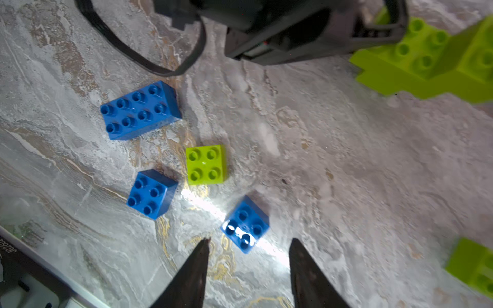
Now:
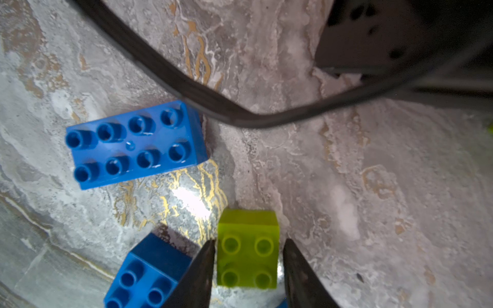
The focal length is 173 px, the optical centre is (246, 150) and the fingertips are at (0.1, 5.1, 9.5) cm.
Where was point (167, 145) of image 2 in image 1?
[153, 106]
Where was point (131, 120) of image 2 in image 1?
[133, 95]
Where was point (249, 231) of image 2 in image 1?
[203, 148]
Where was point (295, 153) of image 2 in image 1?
[233, 106]
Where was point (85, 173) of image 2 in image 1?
[111, 128]
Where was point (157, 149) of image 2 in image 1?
[148, 109]
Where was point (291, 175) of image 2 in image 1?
[232, 121]
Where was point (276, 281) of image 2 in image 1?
[220, 175]
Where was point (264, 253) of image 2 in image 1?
[212, 158]
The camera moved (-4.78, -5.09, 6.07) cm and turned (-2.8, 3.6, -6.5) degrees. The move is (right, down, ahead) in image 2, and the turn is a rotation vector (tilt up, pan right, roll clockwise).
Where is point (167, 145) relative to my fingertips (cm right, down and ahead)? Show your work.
Same point in image 1: (153, 106)
Lens distortion: small
Without the rotation = (153, 106) rotated by (2.8, -3.6, 6.5) degrees = (143, 84)
Shift in y = 84 - 145 = -61 px
Pixels from centre = 84 - 150 = -66 px
Depth = (focal length × move down - pixels from centre × move ahead) / shift = (173 × (-5.09) - (-66) × 6.07) / (-61) = (-880.57 - (-400.62)) / (-61) = -479.95 / (-61) = 7.9 cm
Right of the camera = (x - centre x) × depth / focal length = (167 - 246) × 7.9 / 173 = -3.6 cm
Down from the camera = (y - centre y) × depth / focal length = (145 - 150) × 7.9 / 173 = -0.2 cm
From the fingertips = (right, down, depth) - fingertips = (-3.6, -0.2, 7.9) - (0.1, 5.1, 9.5) = (-3.7, -5.3, -1.6) cm
Would the fingertips close on that exact spot? no
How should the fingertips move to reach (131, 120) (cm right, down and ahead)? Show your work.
Same point in image 1: (133, 95)
Lens distortion: small, but non-square pixels can throw off triangulation
Estimated depth ≈ 8.4 cm
Right of the camera = (x - centre x) × depth / focal length = (131 - 246) × 8.4 / 173 = -5.6 cm
Down from the camera = (y - centre y) × depth / focal length = (120 - 150) × 8.4 / 173 = -1.5 cm
From the fingertips = (right, down, depth) - fingertips = (-5.6, -1.5, 8.4) - (0.1, 5.1, 9.5) = (-5.7, -6.6, -1.1) cm
Would the fingertips close on that exact spot? no
